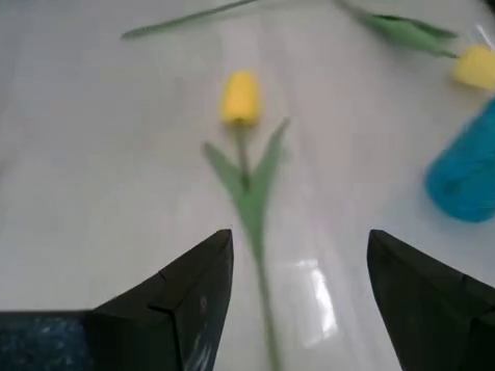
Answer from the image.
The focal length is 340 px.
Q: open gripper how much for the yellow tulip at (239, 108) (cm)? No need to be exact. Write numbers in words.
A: Three centimetres.
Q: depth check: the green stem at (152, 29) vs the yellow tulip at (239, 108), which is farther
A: The green stem.
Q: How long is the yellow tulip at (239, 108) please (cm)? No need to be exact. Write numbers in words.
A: Four centimetres.
